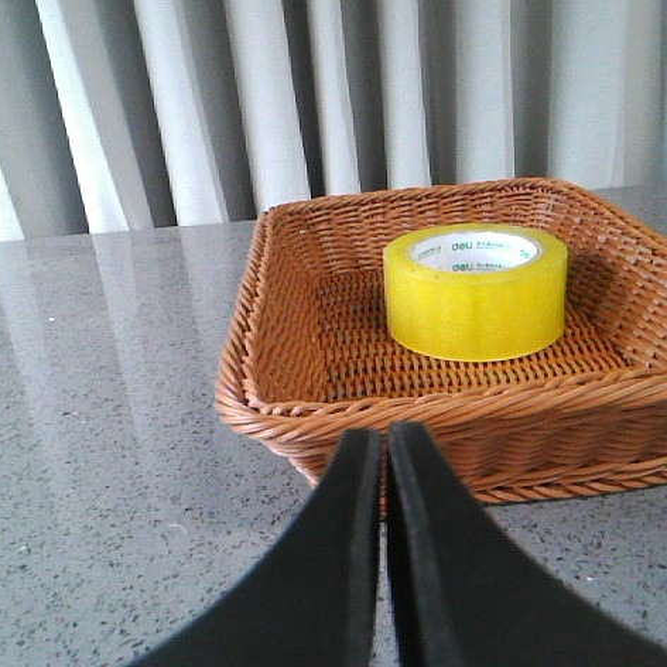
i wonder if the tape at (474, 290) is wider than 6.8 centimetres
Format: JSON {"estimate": true}
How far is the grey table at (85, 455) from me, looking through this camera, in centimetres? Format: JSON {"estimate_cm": 35}
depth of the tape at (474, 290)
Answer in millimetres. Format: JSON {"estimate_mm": 370}
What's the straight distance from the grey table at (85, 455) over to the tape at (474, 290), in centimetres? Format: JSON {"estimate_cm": 21}
